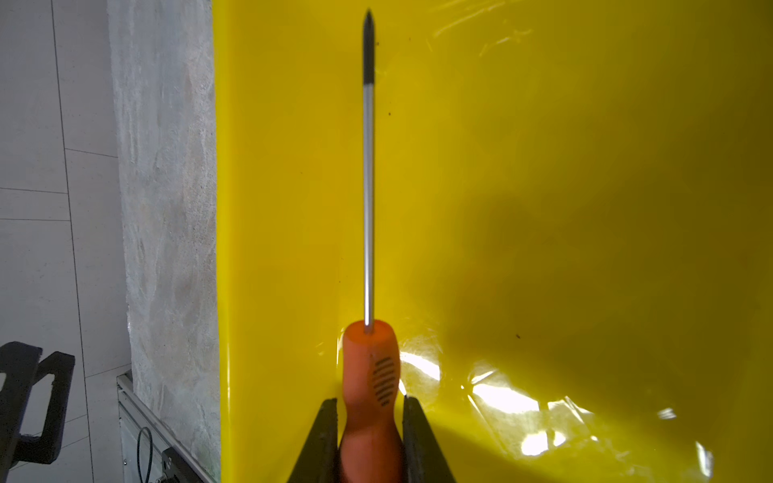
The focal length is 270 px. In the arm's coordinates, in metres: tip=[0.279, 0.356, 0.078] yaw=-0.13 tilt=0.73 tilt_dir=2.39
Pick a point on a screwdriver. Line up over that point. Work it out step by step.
Screwdriver: at (369, 372)
Going straight down, the gripper lands at: (438, 351)
Offset right in the image ≈ 0.010 m (measured in the arm's xy plane; from this camera angle, the point appears left of the landing spot)
Offset up in the image ≈ 0.022 m (measured in the arm's xy plane; from this camera angle, the point appears below the landing spot)
Image right, in the arm's axes = (cos(yaw), sin(yaw)) = (cos(-0.13), sin(-0.13)) = (0.992, -0.130)
Image up, in the arm's axes = (-sin(yaw), cos(yaw)) = (0.130, 0.992)
Move = offset right · image right + offset up · image up = 0.010 · (0.992, -0.130) + 0.022 · (0.130, 0.992) = (0.013, 0.021) m
Target = tip + move = (0.279, 0.356) + (0.013, 0.021) = (0.292, 0.377) m
Length of the move = √(0.013² + 0.021²) = 0.025 m
Lined up already (within 0.02 m)? 0.025 ≥ 0.02, so no
